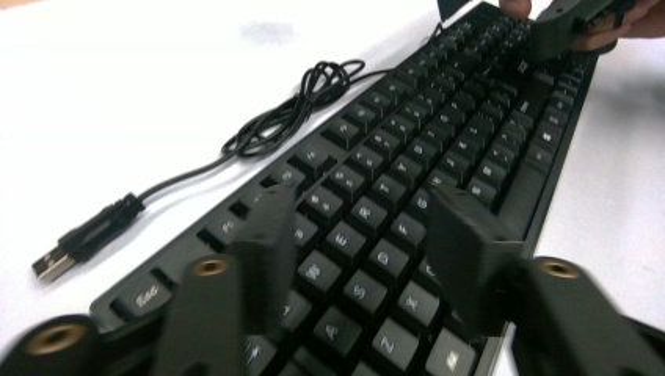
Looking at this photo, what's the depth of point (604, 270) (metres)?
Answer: ~0.180 metres
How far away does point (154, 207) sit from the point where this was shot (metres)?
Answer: ~0.168 metres
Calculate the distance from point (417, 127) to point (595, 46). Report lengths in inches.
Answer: ~6.0 inches
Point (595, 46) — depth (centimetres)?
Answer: ~24.0 centimetres
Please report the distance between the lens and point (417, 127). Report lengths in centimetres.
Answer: ~20.7 centimetres
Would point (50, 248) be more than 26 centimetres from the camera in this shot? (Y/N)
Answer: N
